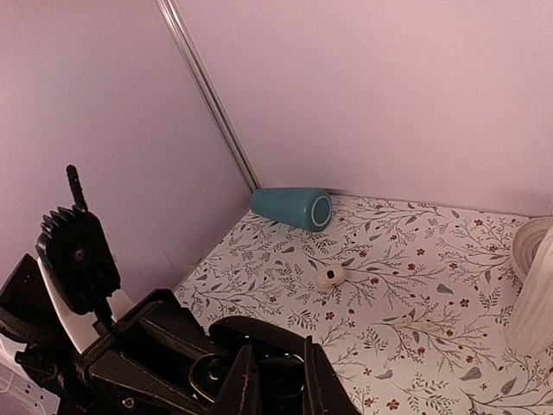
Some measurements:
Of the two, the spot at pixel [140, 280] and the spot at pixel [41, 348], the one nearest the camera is the spot at pixel [41, 348].
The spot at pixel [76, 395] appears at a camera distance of twelve centimetres.
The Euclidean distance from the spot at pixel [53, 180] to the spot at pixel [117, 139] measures eighteen centimetres.
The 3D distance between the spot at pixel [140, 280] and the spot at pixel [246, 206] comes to forty-one centimetres.
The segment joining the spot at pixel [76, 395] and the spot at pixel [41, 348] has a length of seven centimetres.
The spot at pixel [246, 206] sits ninety-five centimetres from the camera.
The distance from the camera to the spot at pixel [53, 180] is fifty centimetres.
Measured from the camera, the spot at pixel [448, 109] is forty-five centimetres away.
